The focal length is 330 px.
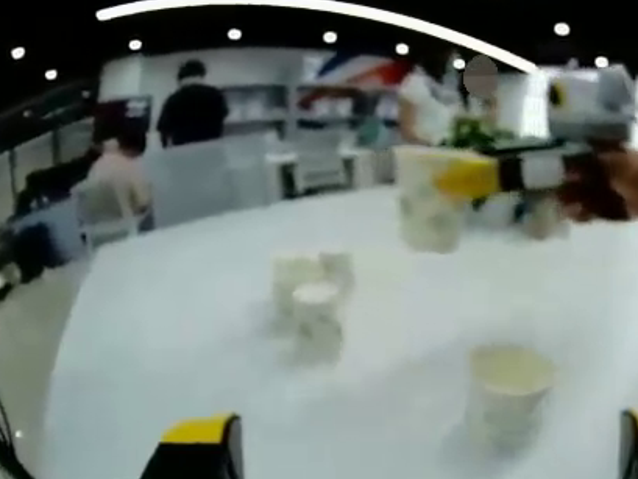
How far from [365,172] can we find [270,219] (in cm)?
225.3

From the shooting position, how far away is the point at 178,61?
4422 mm

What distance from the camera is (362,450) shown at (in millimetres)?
255

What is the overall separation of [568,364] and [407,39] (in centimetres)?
696.5

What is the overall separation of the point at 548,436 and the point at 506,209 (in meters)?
0.72

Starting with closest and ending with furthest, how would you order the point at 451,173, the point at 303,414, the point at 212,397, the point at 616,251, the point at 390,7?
the point at 451,173 → the point at 303,414 → the point at 212,397 → the point at 616,251 → the point at 390,7

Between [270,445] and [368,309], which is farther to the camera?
[368,309]

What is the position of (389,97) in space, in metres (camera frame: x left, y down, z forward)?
(-1.193, -2.765, 5.949)

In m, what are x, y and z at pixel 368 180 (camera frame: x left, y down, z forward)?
(-0.460, -0.567, 3.131)

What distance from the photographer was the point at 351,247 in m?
0.74

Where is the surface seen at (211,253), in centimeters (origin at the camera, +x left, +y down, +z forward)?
(26.4, 2.7, 77.9)

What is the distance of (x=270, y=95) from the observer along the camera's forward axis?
5.11 m

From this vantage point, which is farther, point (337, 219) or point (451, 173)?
point (337, 219)

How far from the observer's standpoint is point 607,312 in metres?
0.38

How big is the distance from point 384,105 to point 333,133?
3.29 meters

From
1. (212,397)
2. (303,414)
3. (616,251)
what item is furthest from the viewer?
(616,251)

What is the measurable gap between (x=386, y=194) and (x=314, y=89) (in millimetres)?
4758

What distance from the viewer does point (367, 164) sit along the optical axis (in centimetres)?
311.0

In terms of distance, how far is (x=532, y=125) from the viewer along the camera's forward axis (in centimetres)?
507.9

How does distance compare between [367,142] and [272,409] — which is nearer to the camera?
[272,409]

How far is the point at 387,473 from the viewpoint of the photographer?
22.6 cm

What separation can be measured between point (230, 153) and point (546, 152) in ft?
3.65

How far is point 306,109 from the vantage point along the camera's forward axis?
17.681 feet
